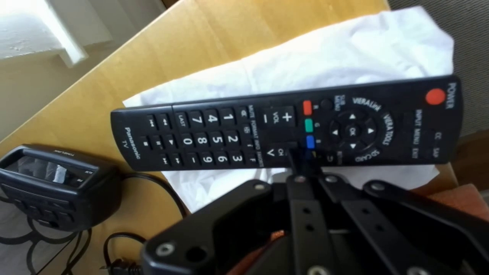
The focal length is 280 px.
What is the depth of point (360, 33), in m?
0.152
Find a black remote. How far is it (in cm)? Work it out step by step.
Pixel: (285, 126)
Edges: (121, 152), (462, 117)
Size in pixels = √((462 - 121)² + (152 - 117)²) = 343 px
Physical size ≈ 21.2 cm
Distance from the camera = focal length × physical size / size in pixels = 280 × 21.2 / 343 = 17.3 cm
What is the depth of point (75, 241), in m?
0.306
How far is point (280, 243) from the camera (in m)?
0.090
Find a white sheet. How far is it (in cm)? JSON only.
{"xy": [305, 67], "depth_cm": 16.7}
